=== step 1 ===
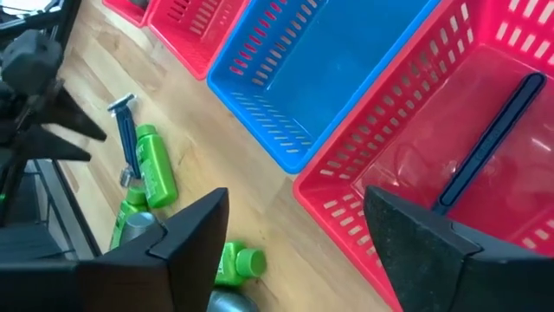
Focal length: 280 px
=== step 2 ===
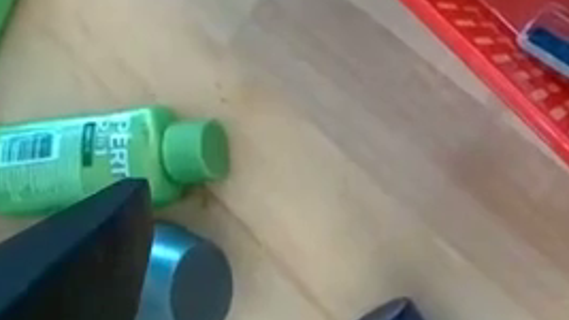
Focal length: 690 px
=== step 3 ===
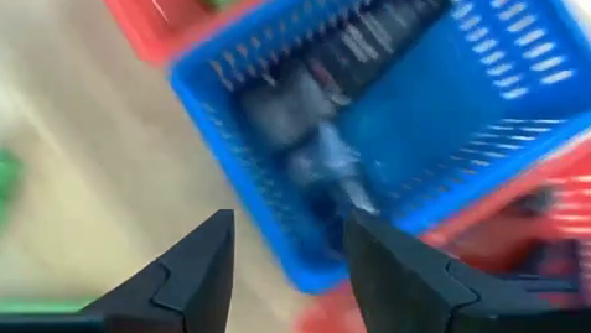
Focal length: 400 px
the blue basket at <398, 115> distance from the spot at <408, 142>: 16 millimetres.
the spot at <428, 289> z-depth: 68 millimetres.
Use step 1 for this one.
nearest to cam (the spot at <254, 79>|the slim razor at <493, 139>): The slim razor at <493, 139>.
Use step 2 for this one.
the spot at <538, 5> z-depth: 213 millimetres.
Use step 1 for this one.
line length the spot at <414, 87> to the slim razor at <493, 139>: 53 millimetres.
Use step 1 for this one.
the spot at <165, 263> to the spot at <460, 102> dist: 188 millimetres.
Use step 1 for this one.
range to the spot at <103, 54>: 443 millimetres.
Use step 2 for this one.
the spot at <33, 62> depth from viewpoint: 298 millimetres.
